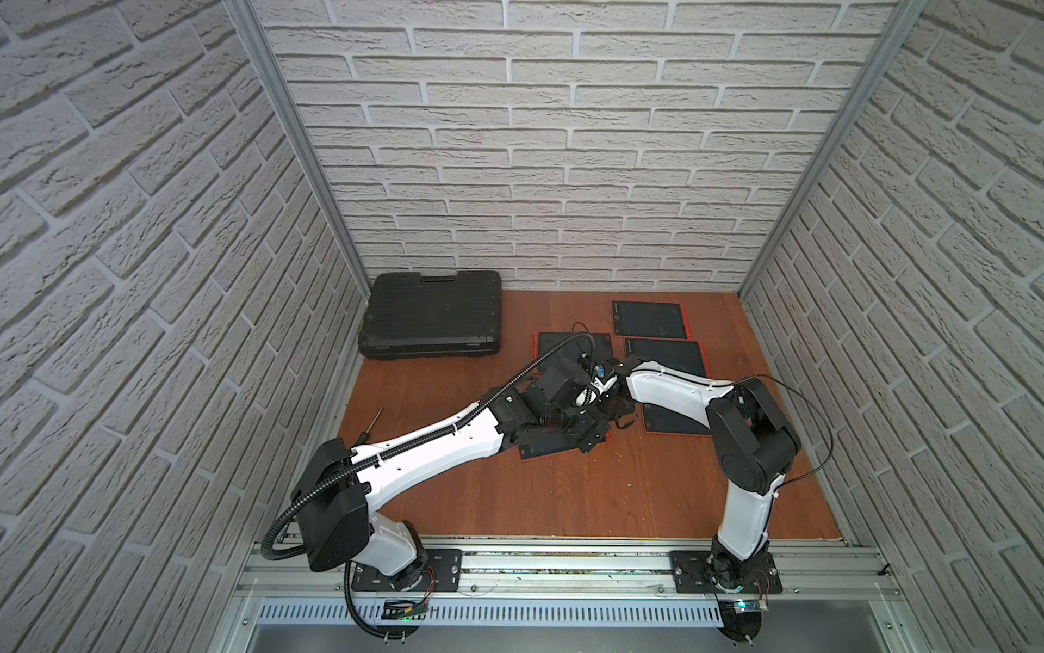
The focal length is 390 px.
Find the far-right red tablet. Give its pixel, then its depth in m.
(651, 319), 1.161 m
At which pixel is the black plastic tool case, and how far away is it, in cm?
(406, 314), 106.9 cm
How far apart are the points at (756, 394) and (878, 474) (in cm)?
49.6
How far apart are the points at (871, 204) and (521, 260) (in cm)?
82.4
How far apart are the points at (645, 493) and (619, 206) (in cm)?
71.0
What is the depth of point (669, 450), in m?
0.916
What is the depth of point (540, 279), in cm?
123.7
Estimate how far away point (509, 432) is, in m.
0.531
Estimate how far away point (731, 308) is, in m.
1.213
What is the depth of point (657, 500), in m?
0.849
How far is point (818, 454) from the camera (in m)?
0.952
